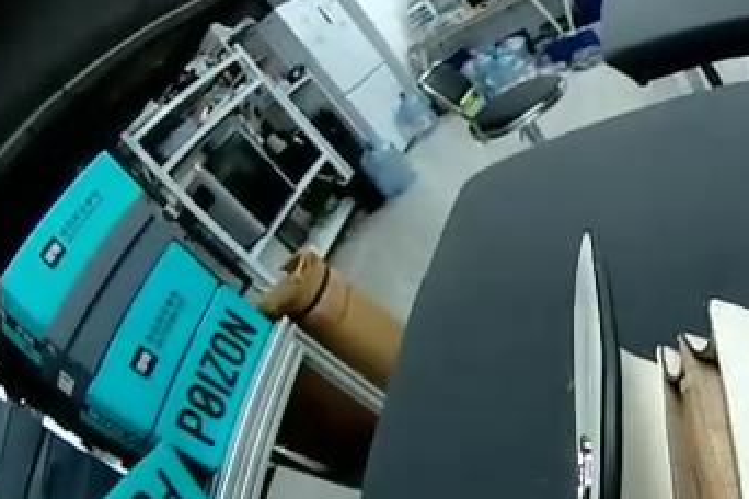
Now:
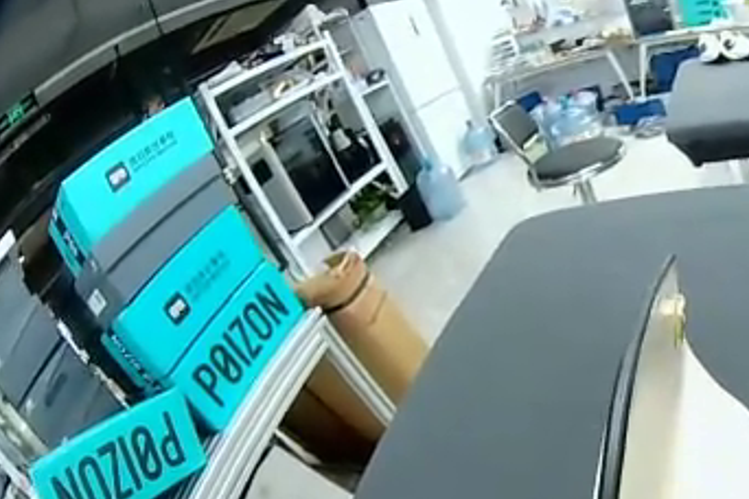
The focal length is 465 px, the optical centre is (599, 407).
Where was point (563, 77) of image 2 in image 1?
[488, 28]
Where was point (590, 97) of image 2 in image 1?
[518, 41]
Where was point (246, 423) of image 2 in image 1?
[241, 454]
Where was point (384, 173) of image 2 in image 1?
[327, 165]
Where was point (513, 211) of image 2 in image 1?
[463, 169]
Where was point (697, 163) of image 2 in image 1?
[642, 82]
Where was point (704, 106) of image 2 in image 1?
[637, 25]
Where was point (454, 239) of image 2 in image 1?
[410, 211]
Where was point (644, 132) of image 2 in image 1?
[582, 64]
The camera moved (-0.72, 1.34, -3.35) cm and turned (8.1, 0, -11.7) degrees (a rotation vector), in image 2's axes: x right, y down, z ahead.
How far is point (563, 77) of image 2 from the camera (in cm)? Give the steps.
Same point in image 1: (488, 28)
Lens distortion: too large to triangulate
Depth: about 395.4 cm
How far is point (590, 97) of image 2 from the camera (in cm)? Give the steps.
Same point in image 1: (518, 41)
Lens distortion: too large to triangulate
Depth: about 368.2 cm
